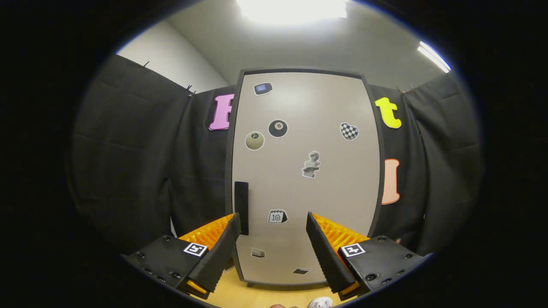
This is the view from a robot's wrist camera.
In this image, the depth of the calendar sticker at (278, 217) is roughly 11.2 inches.
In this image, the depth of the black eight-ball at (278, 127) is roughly 11.8 inches.
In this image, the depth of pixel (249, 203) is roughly 11.5 inches.
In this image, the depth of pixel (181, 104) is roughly 35.9 inches.
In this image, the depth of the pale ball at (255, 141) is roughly 11.9 inches.
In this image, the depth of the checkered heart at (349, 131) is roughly 11.2 inches.
